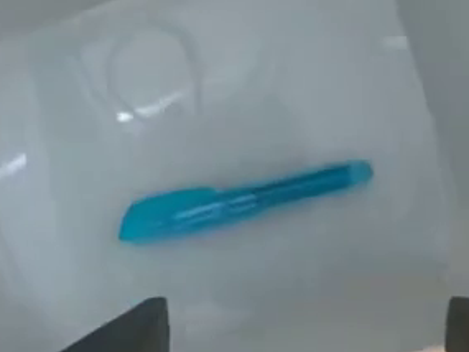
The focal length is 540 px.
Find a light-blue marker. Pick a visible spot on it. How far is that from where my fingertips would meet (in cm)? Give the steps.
Where the fingertips would meet: at (314, 322), depth ≈ 10.9 cm
Light-blue marker: at (239, 201), depth ≈ 18.5 cm
Ahead = object depth - fingertip depth = 18.5 - 10.9 = 7.6 cm
Right of the fingertips ≈ -1.8 cm
Down from the fingertips ≈ -2.9 cm
Distance = √(ahead² + right² + down²) = √(7.6² + (-1.8)² + (-2.9)²) = 8.3 cm
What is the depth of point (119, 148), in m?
0.186
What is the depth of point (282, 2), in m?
0.183
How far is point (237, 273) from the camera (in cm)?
19.5
